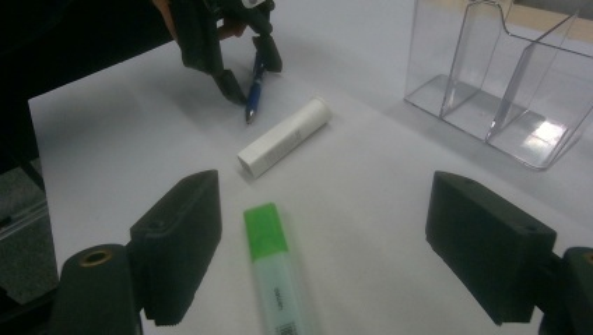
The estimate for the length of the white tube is 9 cm.
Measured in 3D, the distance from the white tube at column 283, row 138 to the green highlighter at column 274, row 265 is 11 cm.
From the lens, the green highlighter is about 18 cm away.
